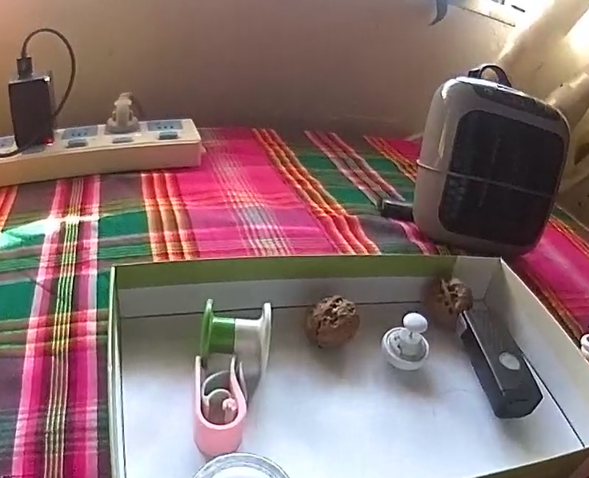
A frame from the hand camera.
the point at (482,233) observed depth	37.2 centimetres
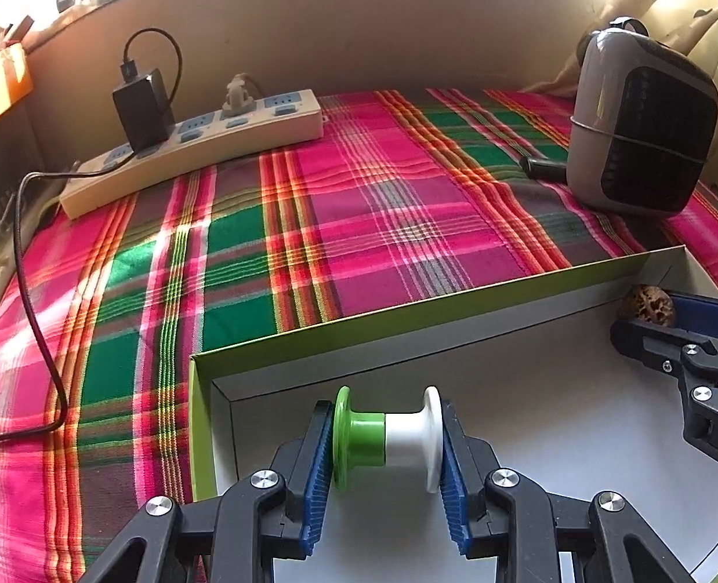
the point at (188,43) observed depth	31.6 centimetres
